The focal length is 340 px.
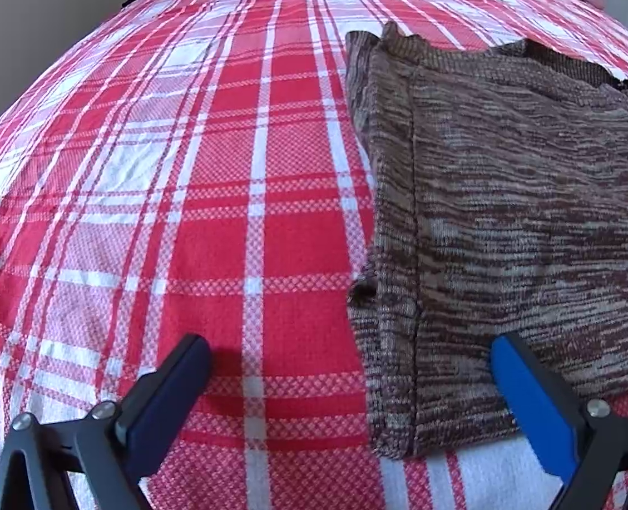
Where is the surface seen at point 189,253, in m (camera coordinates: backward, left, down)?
(-0.138, 0.053, 0.000)

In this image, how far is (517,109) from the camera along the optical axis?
170 millimetres

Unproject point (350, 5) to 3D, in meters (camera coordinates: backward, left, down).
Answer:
(-0.316, -0.035, -0.289)

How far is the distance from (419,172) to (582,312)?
0.09 metres

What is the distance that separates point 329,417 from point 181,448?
0.163 feet

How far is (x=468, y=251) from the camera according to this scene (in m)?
0.11

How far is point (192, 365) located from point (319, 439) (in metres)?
0.04

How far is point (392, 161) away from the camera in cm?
13.0

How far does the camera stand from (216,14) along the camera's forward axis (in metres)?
0.35

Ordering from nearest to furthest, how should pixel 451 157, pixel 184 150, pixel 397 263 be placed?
pixel 397 263
pixel 451 157
pixel 184 150

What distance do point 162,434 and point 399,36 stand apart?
257 millimetres

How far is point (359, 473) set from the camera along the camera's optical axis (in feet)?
0.28

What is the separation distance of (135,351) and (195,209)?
71 millimetres

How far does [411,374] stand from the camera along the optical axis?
9.6cm

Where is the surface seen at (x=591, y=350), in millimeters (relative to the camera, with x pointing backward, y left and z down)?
(-92, -101, 37)

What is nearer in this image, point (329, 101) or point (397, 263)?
point (397, 263)

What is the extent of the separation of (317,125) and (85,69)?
33.8 centimetres

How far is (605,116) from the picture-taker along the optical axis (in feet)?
0.53

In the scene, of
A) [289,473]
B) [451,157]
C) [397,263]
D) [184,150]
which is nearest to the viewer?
[289,473]

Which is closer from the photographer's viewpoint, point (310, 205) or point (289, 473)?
point (289, 473)

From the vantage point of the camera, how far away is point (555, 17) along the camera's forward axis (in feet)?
1.23

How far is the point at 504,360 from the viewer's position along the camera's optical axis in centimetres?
8.8

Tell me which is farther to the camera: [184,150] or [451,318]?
[184,150]
